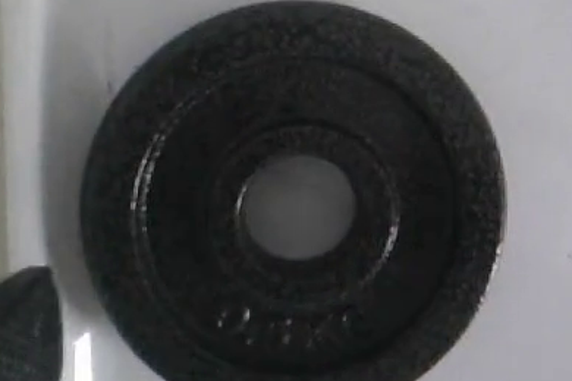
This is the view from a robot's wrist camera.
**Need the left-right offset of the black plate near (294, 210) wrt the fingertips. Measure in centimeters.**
Left: 1.2 cm.

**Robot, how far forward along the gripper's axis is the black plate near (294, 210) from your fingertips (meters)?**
0.045 m.

